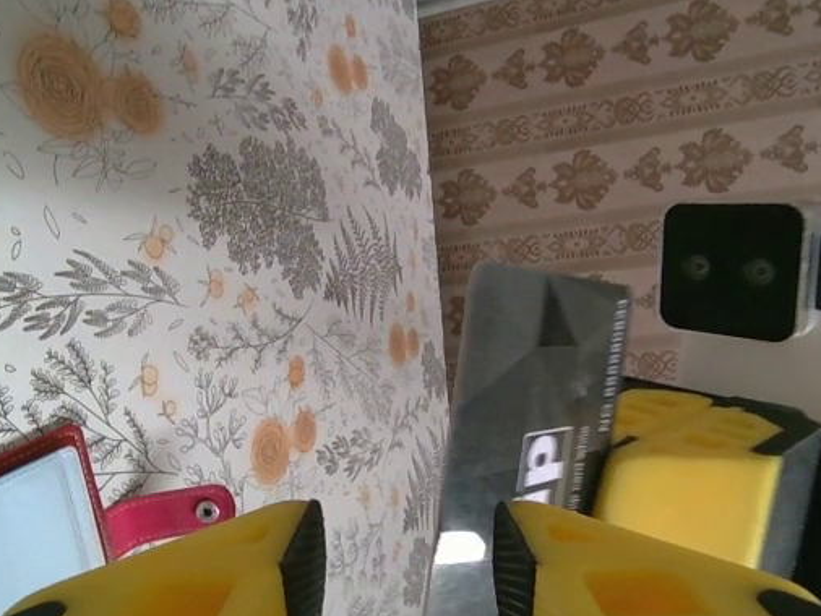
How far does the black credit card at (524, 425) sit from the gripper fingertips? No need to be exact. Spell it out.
thirty-one millimetres
